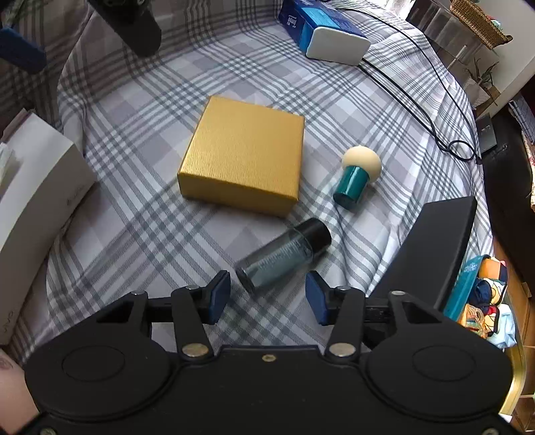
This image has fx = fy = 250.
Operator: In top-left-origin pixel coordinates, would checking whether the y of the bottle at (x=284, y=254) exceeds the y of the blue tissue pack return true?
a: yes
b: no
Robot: a
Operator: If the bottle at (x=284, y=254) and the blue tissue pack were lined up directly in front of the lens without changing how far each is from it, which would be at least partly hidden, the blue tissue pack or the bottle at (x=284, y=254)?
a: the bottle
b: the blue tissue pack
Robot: b
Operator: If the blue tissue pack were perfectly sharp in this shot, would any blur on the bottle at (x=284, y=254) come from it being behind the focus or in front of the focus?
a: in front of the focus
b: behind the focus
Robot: a
